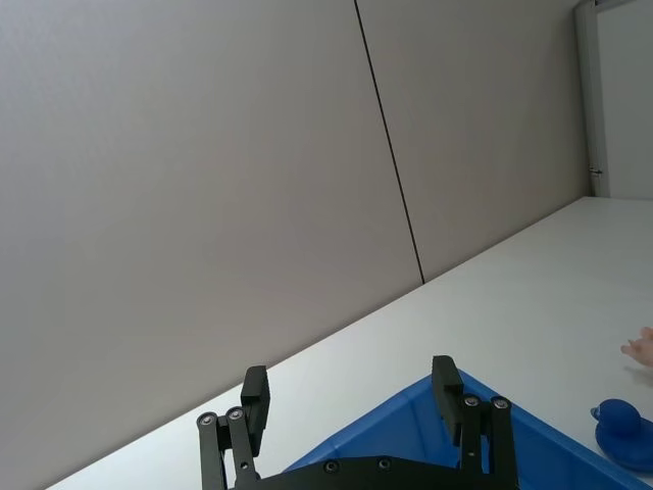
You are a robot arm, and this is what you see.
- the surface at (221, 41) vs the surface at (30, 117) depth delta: 0.070 m
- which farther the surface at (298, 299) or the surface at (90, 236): The surface at (298, 299)
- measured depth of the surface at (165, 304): 0.479 m
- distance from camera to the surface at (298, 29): 0.503 m
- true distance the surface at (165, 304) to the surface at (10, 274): 0.155 m
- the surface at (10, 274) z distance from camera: 0.405 m
